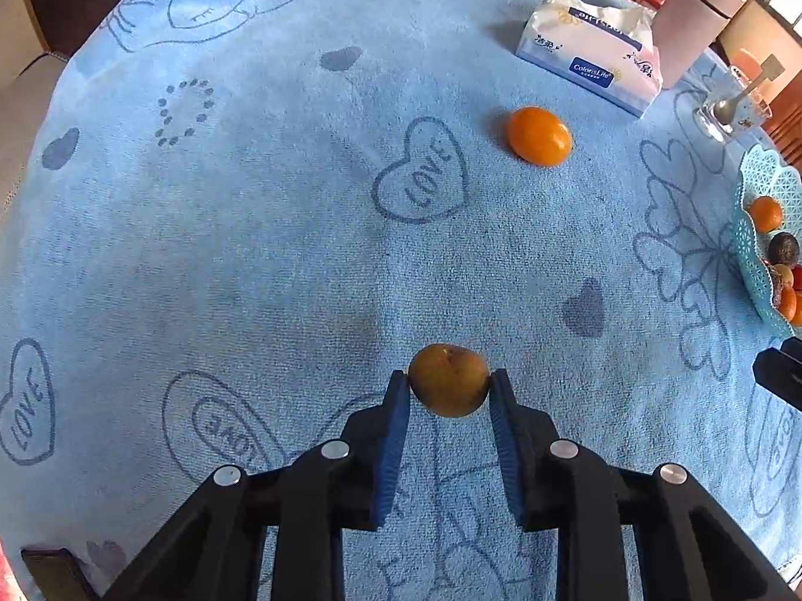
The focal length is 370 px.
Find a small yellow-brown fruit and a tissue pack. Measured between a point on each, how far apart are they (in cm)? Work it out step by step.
Small yellow-brown fruit: pixel (447, 376), depth ≈ 11.9 cm
Tissue pack: pixel (602, 48), depth ≈ 23.4 cm
Gap in the image plane ≈ 26.1 cm
Depth gap = 23.4 − 11.9 = 11.5 cm
Straight-line distance = √(gap in the image plane² + depth gap²) = √(26.1² + 11.5²) = 28.5 cm
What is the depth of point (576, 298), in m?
0.208
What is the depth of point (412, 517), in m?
0.152
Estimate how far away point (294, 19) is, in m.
0.238
